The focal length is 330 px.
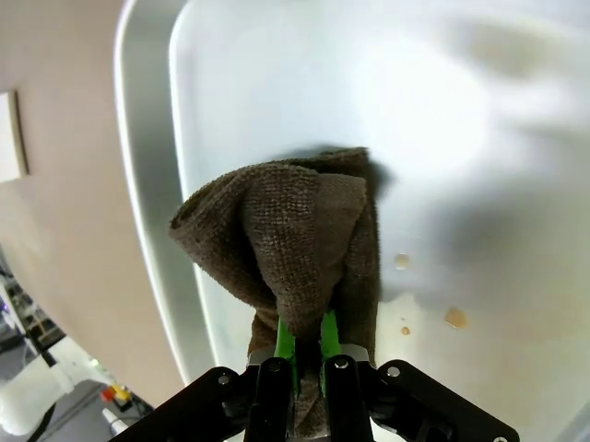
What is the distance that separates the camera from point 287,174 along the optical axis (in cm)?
10.5

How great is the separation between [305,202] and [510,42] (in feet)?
0.30

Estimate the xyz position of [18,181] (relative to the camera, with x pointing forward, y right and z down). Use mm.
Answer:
(357, -387, -64)

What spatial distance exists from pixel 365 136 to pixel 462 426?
0.10 meters

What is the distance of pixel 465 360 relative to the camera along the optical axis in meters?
0.14

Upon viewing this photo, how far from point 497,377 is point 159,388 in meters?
0.35

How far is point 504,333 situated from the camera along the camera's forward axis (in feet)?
0.41

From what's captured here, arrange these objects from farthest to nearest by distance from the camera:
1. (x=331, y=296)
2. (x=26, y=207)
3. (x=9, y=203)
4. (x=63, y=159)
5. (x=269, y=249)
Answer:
1. (x=9, y=203)
2. (x=26, y=207)
3. (x=63, y=159)
4. (x=331, y=296)
5. (x=269, y=249)

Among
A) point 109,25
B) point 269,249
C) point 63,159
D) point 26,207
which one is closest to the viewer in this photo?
point 269,249

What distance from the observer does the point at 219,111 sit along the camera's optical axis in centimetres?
15.2

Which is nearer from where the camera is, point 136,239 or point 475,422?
point 475,422

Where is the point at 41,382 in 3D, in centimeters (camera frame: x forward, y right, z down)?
(54.6, -57.4, 35.3)

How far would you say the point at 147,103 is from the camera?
0.15 m

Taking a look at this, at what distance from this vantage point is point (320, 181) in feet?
0.36

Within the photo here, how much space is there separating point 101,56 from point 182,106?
0.307 ft

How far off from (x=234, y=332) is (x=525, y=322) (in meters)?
0.17

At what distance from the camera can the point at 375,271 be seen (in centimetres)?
13.8

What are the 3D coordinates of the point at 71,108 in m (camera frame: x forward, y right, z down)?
(0.221, -0.182, -0.097)

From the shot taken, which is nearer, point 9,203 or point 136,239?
point 136,239

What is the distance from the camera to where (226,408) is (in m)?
0.09

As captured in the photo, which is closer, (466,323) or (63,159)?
(466,323)

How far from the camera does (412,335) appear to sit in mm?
151

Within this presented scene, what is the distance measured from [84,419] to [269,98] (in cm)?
332.2
